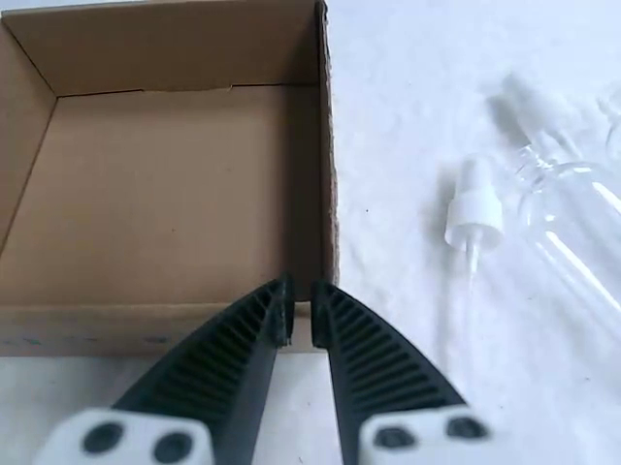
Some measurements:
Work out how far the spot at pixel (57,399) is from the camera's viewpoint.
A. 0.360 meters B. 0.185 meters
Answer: B.
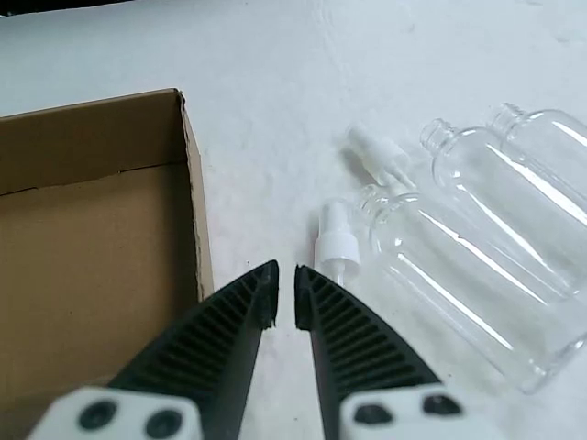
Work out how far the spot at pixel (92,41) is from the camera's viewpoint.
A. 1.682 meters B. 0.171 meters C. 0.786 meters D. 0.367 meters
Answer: D.
